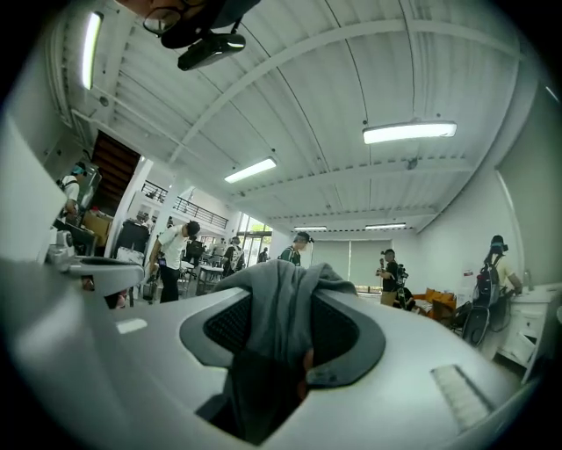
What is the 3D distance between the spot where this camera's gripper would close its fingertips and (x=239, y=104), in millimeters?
1960

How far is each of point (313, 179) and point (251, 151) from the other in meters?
1.199

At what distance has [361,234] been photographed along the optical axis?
4.321 m

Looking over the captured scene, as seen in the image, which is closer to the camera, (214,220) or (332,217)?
(332,217)

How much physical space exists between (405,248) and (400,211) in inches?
69.29

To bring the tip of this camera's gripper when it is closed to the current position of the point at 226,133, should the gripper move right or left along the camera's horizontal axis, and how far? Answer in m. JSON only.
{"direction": "left", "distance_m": 0.850}

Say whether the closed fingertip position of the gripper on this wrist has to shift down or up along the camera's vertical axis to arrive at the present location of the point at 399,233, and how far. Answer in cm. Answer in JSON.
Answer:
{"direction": "down", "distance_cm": 32.3}

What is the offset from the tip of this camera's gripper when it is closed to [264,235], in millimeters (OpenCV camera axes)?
(-700, 483, 5032)

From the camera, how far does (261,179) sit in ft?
9.119

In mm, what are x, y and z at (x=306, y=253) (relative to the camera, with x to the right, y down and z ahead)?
(848, 1140, 4716)

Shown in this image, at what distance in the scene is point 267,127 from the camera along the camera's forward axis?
158.0 cm

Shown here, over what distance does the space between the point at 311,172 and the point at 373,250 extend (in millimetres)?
3663

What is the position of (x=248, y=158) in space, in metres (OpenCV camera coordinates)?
(-0.625, -1.147, 2.211)

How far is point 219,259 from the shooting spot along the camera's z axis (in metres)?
3.751

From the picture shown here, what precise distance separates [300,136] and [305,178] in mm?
893

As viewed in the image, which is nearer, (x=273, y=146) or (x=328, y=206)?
(x=273, y=146)

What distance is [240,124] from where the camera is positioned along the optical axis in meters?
1.546

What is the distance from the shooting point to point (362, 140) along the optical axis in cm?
147.3

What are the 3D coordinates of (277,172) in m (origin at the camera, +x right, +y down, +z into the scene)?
(-0.112, -0.968, 2.488)

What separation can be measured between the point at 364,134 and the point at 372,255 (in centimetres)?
419.2

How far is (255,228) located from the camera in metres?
5.325

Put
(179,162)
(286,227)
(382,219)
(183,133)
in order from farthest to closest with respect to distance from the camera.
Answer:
(286,227), (382,219), (179,162), (183,133)

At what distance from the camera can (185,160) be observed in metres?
2.328

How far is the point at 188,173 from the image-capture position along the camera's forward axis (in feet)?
8.317

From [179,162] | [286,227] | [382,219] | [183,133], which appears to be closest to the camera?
[183,133]

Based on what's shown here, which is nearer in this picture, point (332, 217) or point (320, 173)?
point (320, 173)

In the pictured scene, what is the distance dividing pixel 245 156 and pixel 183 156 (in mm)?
1417
